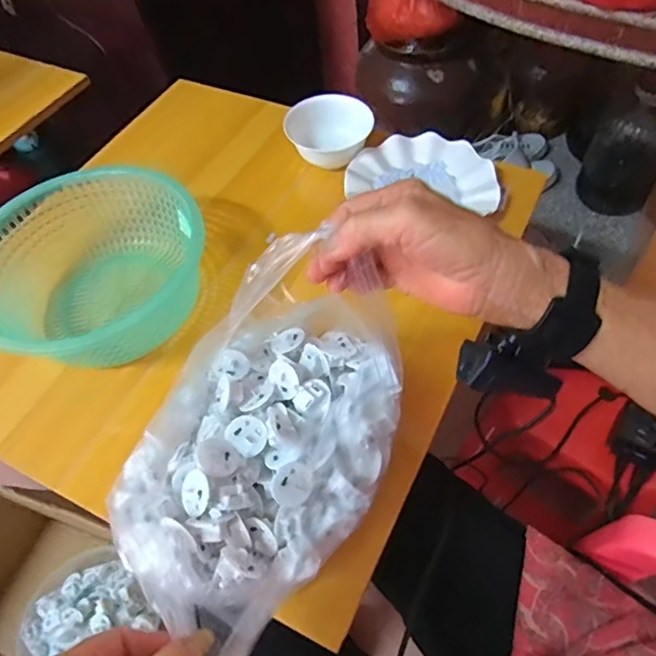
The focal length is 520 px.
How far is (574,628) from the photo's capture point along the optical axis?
0.43 meters

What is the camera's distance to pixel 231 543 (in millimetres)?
372

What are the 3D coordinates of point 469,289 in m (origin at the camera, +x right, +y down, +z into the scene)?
(0.085, -0.022, 0.307)

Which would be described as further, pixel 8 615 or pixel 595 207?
pixel 595 207

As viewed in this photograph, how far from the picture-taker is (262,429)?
41.9 cm

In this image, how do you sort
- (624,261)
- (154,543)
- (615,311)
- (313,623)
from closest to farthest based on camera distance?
1. (615,311)
2. (154,543)
3. (313,623)
4. (624,261)

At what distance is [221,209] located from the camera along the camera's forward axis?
0.69 meters

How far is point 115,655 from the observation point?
10.61 inches

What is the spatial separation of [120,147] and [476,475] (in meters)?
0.78

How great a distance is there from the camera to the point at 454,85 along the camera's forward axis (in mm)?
1270

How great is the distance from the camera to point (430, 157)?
0.70 meters

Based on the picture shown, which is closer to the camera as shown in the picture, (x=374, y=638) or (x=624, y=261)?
(x=374, y=638)

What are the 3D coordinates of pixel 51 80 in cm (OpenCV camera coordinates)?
(-46.3, -41.6, 93.7)

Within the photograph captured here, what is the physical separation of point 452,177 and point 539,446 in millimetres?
396

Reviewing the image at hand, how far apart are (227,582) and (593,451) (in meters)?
0.55

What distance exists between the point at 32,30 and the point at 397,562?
1129mm

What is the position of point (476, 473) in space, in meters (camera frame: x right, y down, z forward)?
(0.258, 0.251, 0.873)

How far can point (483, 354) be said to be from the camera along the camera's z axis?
0.34 m

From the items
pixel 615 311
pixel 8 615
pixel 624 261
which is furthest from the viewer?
pixel 624 261

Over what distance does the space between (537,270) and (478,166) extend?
0.41m

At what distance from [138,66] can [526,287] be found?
0.92m

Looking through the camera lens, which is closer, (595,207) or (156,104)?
(156,104)

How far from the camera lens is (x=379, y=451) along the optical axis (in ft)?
1.34
